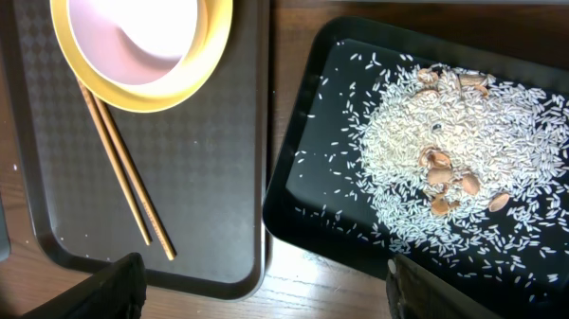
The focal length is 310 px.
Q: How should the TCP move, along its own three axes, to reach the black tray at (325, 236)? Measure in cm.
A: The hand-frame displacement from the fingertips to the black tray at (325, 236) is 6.0 cm right, 11.1 cm down and 17.2 cm forward.
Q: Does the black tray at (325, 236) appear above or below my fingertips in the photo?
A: In the photo, the black tray at (325, 236) is above the fingertips.
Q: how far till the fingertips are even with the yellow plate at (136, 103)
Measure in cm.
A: Roughly 22.9 cm ahead of the tips.
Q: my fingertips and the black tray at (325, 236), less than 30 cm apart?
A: Yes
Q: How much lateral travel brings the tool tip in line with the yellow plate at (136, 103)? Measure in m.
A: Roughly 0.127 m left for the yellow plate at (136, 103).
